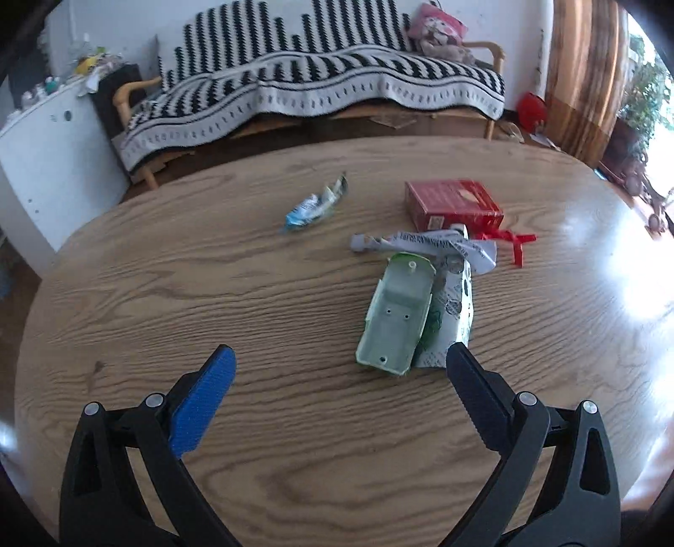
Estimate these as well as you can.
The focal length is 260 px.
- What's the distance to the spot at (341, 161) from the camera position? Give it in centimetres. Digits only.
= 30
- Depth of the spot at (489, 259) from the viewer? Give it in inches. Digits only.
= 6
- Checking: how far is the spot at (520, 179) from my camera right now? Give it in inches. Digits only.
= 11
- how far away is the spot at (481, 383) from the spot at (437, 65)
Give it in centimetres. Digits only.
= 113
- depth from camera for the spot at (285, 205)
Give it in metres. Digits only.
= 0.26
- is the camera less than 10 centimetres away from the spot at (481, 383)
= Yep
